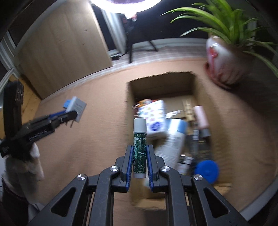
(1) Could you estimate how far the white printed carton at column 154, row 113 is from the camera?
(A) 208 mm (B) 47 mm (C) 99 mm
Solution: (A)
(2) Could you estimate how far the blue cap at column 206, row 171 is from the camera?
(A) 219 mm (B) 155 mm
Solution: (B)
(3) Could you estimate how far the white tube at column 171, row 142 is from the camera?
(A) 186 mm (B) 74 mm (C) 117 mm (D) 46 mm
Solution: (A)
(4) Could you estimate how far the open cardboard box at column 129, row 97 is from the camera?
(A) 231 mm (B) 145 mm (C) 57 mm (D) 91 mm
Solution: (A)
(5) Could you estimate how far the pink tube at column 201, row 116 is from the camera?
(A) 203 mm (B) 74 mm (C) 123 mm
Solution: (A)
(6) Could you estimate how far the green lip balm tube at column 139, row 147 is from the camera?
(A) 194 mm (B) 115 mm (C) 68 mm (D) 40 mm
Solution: (B)
